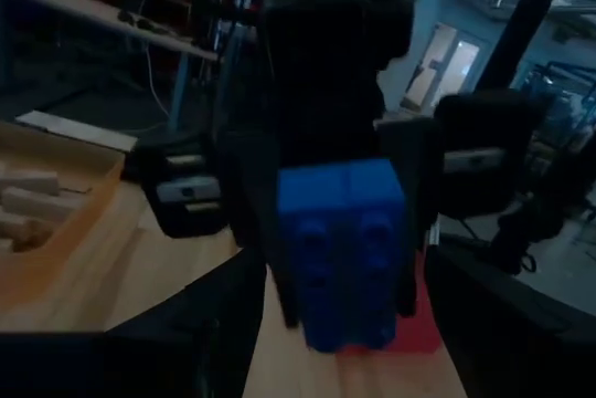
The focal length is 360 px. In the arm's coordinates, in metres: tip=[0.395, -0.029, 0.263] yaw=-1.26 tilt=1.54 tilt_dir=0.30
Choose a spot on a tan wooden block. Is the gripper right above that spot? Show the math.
Tan wooden block: pixel (24, 202)
Spot straight below the gripper: (351, 264)
Gap right in the image ≈ -0.292 m
Gap up in the image ≈ 0.269 m
Image right, in the arm's axes = (cos(yaw), sin(yaw)) = (cos(-1.26), sin(-1.26)) = (0.306, -0.952)
Image up, in the arm's axes = (-sin(yaw), cos(yaw)) = (0.952, 0.306)
Move = gap right × image right + gap up × image up = -0.292 × (0.306, -0.952) + 0.269 × (0.952, 0.306) = (0.167, 0.360) m
Target = tip + move = (0.395, -0.029) + (0.167, 0.360) = (0.562, 0.331) m
Distance to move = √(0.167² + 0.360²) = 0.397 m
Lined up (within 0.02 m)? 0.397 ≥ 0.02, so no
